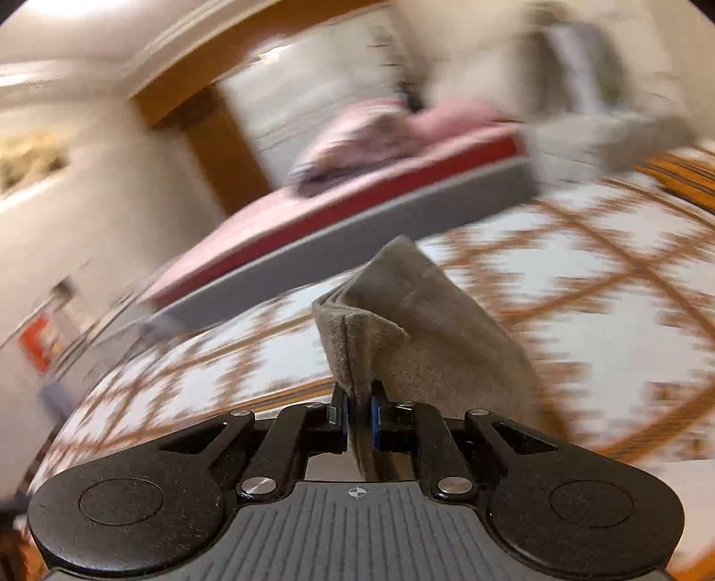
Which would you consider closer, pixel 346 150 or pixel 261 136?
pixel 346 150

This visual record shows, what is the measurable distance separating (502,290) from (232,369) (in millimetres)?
382

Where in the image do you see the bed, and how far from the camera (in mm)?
(581, 250), 339 mm

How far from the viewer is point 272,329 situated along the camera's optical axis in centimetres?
52.3

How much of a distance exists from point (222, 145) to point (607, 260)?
432.4 cm

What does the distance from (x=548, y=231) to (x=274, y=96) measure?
12.138 ft

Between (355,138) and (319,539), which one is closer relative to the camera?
(319,539)

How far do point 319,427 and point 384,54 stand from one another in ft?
12.697

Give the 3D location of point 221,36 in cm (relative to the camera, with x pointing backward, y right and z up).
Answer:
(-267.1, -154.7, 317.8)

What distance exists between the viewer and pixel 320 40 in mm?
2742

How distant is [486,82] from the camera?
1250mm

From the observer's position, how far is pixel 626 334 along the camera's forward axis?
0.709 feet

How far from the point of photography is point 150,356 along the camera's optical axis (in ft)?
2.244

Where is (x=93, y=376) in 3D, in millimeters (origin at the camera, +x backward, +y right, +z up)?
(-1545, -1597, -407)

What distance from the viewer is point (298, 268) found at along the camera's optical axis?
1074 mm

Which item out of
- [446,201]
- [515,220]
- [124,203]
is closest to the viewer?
[515,220]

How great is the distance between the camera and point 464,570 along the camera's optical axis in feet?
0.114

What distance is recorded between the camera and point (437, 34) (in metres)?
2.077

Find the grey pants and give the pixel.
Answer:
(420, 322)
